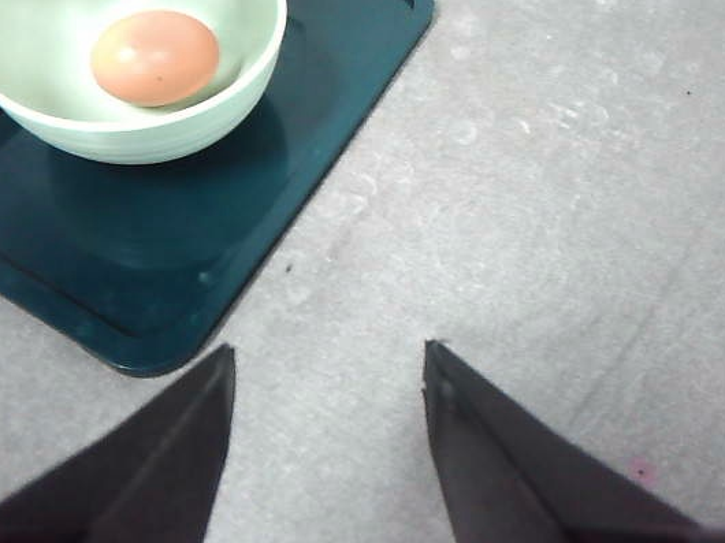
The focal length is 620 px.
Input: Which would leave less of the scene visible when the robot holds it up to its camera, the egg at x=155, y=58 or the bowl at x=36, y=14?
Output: the bowl
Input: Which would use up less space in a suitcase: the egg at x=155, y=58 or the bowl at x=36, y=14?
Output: the egg
